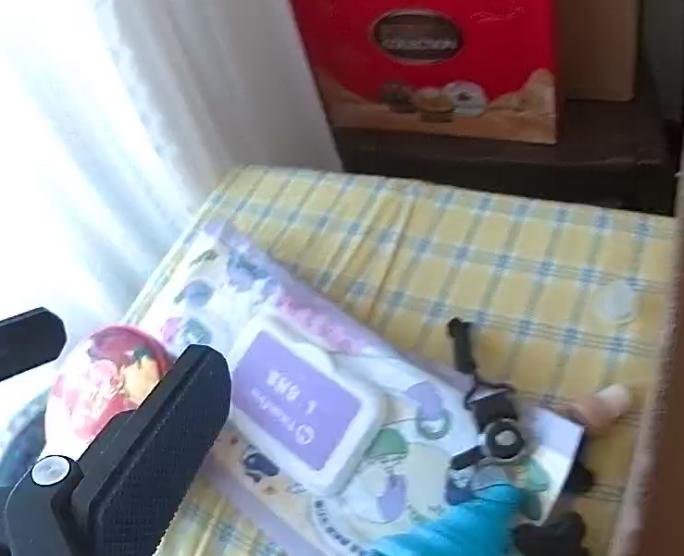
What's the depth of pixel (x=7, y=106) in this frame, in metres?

0.440 m.

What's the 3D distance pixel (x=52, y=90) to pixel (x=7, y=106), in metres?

0.050 m.

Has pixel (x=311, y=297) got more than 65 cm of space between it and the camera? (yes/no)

No.

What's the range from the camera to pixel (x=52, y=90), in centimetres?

44.2 cm.

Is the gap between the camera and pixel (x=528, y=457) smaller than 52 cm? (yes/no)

Yes.

